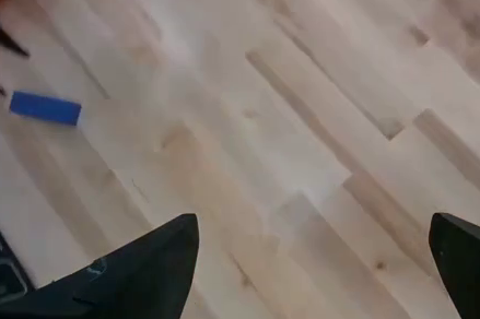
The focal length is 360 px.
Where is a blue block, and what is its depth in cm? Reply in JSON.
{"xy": [46, 108], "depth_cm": 37.2}
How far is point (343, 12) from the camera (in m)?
0.331
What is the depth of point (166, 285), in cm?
8.3
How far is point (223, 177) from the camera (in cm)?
33.7
